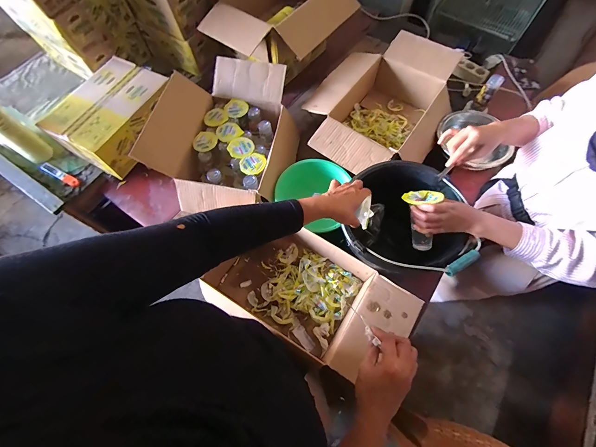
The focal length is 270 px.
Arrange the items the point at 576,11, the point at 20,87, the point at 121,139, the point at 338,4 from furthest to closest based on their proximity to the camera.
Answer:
the point at 576,11
the point at 20,87
the point at 338,4
the point at 121,139

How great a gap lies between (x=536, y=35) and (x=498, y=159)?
84.9 centimetres

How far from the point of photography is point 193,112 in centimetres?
83.2

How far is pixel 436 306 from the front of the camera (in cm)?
138.4

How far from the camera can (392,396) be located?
386 millimetres

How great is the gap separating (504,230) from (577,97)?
12.86 inches

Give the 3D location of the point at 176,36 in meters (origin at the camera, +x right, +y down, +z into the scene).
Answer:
(-0.416, -0.638, 0.929)

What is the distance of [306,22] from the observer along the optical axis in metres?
0.869

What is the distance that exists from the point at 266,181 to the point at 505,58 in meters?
1.069

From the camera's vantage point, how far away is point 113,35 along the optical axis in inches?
36.92

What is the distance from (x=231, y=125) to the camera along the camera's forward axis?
33.04 inches

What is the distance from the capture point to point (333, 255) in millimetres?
692

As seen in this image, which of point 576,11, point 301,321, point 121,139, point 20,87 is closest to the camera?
point 301,321

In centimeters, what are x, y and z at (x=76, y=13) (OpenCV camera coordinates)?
(-67.4, -63.8, 82.8)

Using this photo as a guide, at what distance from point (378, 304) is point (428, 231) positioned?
19.4 centimetres

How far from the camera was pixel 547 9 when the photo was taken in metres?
1.117

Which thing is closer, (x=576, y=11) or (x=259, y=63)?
(x=259, y=63)

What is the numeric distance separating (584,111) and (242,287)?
0.837m

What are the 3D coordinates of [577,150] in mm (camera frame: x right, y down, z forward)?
(528, -137, 514)

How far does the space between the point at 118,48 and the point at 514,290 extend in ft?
4.878

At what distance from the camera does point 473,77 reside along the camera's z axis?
1021 mm

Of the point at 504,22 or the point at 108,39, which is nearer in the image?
the point at 108,39

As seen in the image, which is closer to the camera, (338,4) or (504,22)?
(338,4)
